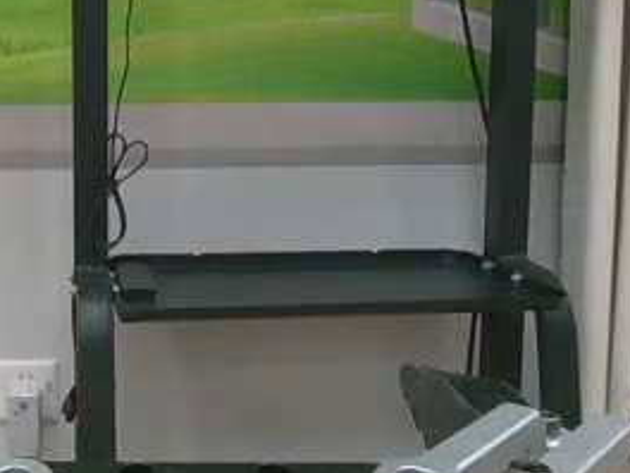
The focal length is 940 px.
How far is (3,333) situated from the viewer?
1197 mm

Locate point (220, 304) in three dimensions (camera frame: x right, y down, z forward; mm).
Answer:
(-96, 68, 951)

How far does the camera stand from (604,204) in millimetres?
1223

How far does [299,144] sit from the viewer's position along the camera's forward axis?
124.4cm

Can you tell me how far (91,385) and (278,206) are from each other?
15.55 inches

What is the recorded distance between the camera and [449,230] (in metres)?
1.316

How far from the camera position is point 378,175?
127.8cm

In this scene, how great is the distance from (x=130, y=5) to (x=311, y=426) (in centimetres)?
61.9

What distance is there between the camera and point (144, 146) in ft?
3.916

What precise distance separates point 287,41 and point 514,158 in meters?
0.316

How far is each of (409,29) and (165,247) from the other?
1.404ft

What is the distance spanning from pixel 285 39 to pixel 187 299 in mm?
414

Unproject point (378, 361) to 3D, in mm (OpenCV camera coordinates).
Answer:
(81, 169, 1325)

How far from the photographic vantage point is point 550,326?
3.650 feet

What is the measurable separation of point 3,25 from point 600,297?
0.818m

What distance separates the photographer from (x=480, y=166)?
131.0 cm

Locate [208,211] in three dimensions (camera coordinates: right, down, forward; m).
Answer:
(-0.140, -0.033, 1.233)

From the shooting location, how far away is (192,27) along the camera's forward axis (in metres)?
1.181
